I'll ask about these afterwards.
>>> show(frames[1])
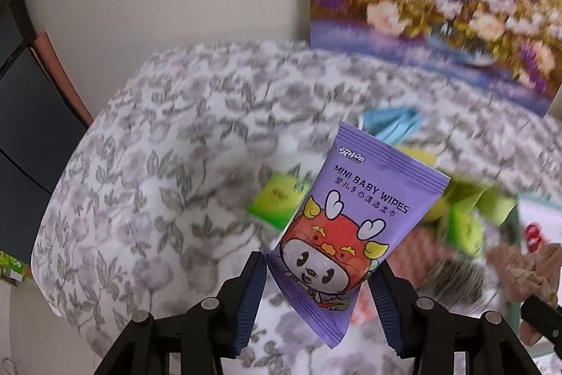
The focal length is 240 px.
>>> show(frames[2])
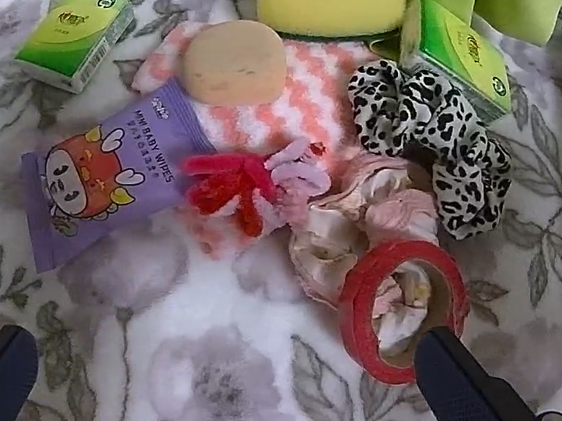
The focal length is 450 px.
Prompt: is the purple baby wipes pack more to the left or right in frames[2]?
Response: Left

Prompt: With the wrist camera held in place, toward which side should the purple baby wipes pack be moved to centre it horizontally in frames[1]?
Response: Left

